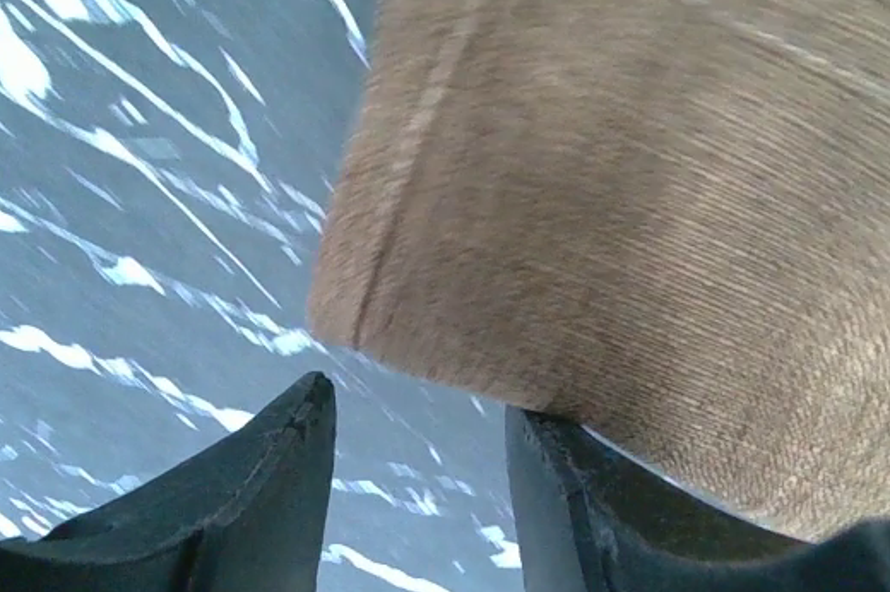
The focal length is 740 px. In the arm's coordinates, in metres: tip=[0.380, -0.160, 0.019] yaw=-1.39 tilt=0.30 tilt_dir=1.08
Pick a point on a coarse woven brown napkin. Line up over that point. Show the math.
Coarse woven brown napkin: pixel (747, 218)
Spot straight below the gripper: (422, 368)
Offset right in the image ≈ 0.051 m
Offset up in the image ≈ 0.049 m
Image right, in the arm's axes = (cos(yaw), sin(yaw)) = (cos(-1.39), sin(-1.39)) = (0.180, -0.984)
Image up, in the arm's axes = (-sin(yaw), cos(yaw)) = (0.984, 0.180)
Move = offset right × image right + offset up × image up = 0.051 × (0.180, -0.984) + 0.049 × (0.984, 0.180) = (0.057, -0.041) m
Target = tip + move = (0.380, -0.160) + (0.057, -0.041) = (0.437, -0.201) m
Length of the move = √(0.057² + (-0.041)²) = 0.070 m
Lined up before the move (within 0.02 m)? 0.070 ≥ 0.02, so no
